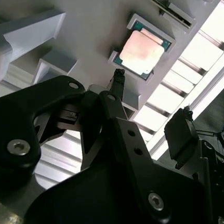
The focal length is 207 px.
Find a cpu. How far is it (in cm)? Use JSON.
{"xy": [141, 50], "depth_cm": 24.0}
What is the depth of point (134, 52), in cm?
24.2
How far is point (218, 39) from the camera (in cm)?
25.3
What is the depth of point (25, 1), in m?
0.23
